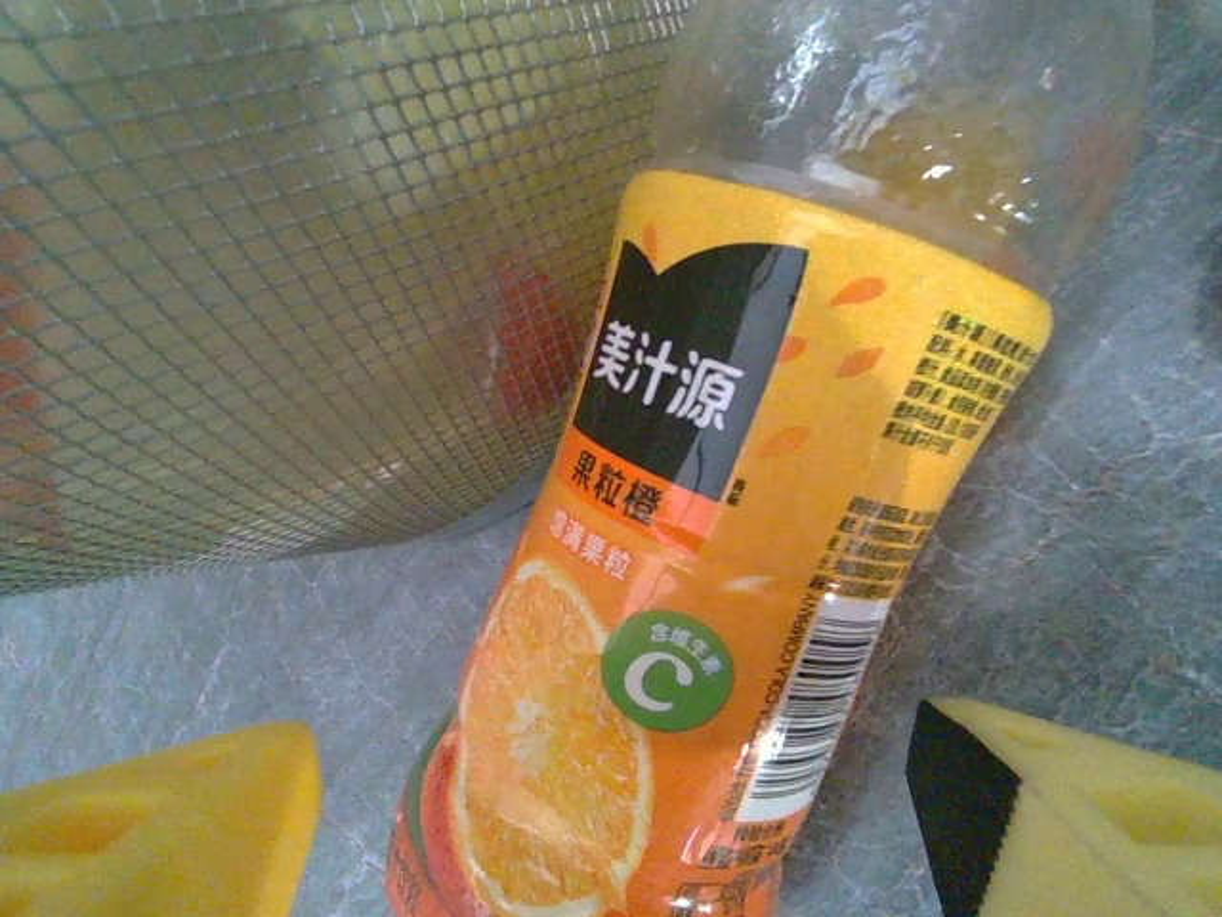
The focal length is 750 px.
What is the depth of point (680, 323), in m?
0.09
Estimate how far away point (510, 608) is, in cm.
10.9
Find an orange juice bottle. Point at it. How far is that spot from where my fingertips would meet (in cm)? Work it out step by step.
Where the fingertips would meet: at (611, 738), depth: about 9.4 cm
Orange juice bottle: at (863, 201), depth: about 8.6 cm
Ahead = object depth - fingertip depth = 8.6 - 9.4 = -0.8 cm
Right of the fingertips: about 2.9 cm
Down from the fingertips: about -6.5 cm
Straight-line distance = sqrt(ahead^2 + right^2 + down^2) = sqrt((-0.8)^2 + 2.9^2 + (-6.5)^2) = 7.2 cm
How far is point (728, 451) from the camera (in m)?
0.09
